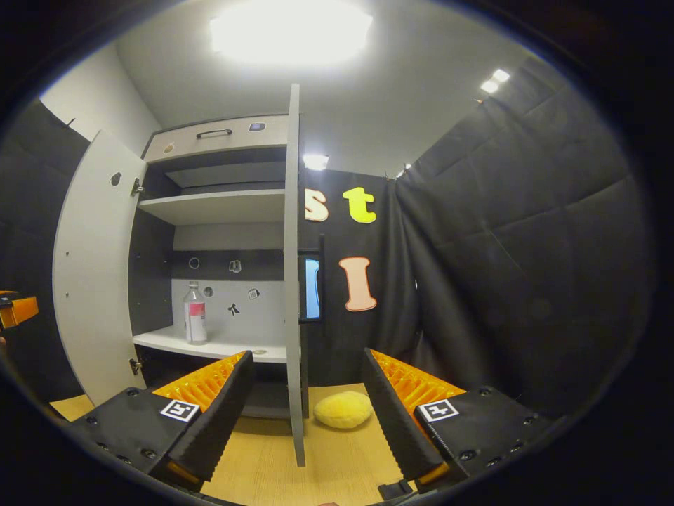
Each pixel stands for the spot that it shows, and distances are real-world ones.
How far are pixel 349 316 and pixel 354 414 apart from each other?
606 mm

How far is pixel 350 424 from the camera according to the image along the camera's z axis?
46.3 centimetres

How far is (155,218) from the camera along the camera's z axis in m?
0.578

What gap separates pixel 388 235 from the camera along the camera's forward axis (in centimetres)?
126.8

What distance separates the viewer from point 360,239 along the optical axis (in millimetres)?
1216

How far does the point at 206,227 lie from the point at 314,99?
1621mm

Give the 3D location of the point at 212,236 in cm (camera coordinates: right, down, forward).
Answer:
(-46.3, -7.3, 74.5)

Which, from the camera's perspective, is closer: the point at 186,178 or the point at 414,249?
the point at 186,178

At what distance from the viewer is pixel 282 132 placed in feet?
1.790

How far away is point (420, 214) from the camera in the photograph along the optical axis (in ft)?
3.824

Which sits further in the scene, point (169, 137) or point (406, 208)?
point (406, 208)

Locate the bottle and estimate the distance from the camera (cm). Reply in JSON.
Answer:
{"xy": [195, 314], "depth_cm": 48.7}

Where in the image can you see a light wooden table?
(280,457)

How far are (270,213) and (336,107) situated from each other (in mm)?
1645

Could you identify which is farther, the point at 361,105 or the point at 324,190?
the point at 361,105

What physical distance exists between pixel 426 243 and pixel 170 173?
1228mm

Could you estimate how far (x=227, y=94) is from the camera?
55.95 inches

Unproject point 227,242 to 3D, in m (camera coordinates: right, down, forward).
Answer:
(-0.398, -0.045, 0.752)

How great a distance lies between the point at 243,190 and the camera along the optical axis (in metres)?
0.770
